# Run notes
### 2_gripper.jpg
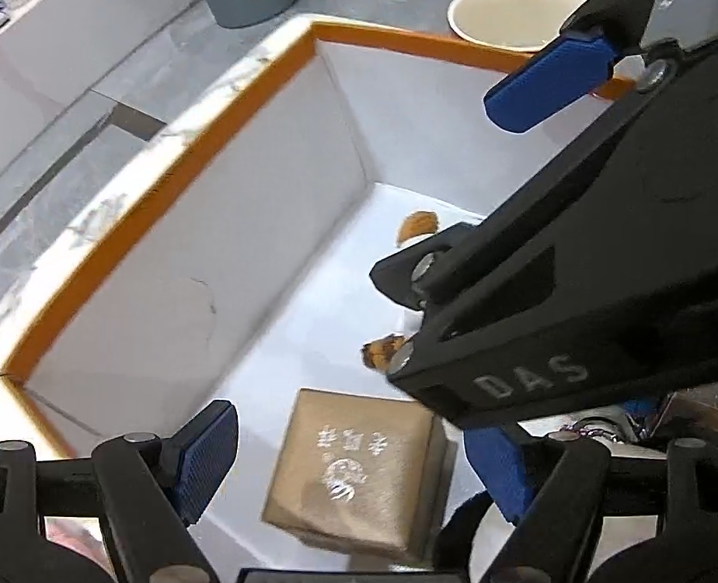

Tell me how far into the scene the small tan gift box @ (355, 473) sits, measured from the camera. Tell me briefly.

7.8 in from the camera.

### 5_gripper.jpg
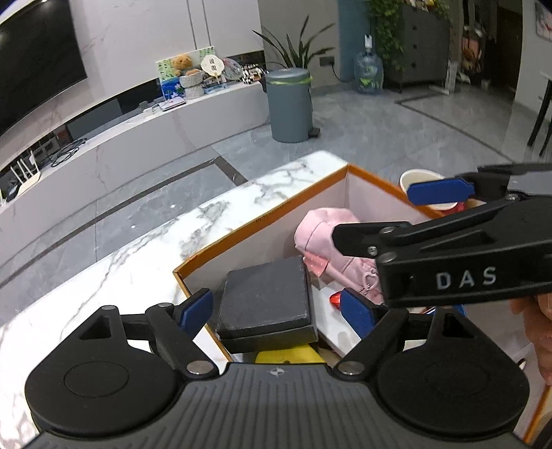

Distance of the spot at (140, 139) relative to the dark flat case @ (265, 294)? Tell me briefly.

They're about 53.8 in apart.

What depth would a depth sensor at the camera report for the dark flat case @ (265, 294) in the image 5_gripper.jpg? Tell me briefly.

Estimated at 7.5 in.

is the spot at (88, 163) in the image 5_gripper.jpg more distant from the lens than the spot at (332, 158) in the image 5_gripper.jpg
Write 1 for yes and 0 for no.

1

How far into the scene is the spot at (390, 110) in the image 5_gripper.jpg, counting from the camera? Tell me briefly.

Around 65.7 in.

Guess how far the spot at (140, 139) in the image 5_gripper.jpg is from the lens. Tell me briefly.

47.3 in, roughly.

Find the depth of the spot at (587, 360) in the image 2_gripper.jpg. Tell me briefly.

Its depth is about 2.9 in.

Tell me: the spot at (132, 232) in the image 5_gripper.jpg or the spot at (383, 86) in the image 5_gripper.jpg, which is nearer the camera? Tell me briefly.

The spot at (132, 232) in the image 5_gripper.jpg is in front.

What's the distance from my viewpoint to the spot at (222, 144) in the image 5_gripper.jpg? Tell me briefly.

57.3 in.

